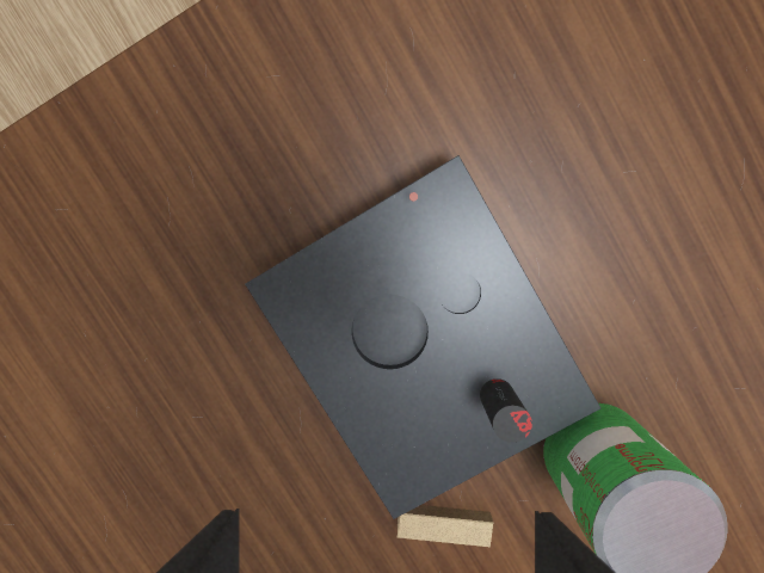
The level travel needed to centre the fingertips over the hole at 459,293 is 5.4 cm.
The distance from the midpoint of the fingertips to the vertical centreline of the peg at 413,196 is 9.4 cm.
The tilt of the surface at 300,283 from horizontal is 0°.
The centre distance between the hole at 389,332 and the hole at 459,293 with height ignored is 5.2 cm.
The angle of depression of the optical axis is 81°.
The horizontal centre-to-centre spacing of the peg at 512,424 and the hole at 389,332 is 8.3 cm.
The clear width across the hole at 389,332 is 5.0 cm.
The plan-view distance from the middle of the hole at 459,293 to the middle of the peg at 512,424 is 7.3 cm.
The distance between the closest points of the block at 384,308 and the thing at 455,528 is 1.1 cm.
